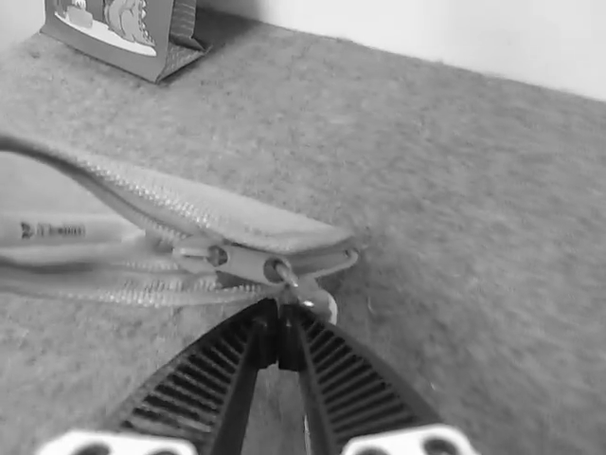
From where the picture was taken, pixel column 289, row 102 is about 40.3 cm away.
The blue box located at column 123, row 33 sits 43.9 cm from the camera.
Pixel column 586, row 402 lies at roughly 22.6 cm from the camera.
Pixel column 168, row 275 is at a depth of 12.3 cm.
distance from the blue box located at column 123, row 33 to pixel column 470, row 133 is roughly 35.6 cm
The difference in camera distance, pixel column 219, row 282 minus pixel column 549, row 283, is -14.2 cm.
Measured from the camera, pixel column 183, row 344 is 26.8 cm away.
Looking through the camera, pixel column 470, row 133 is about 35.4 cm away.
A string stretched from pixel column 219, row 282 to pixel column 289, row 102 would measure 30.8 cm.
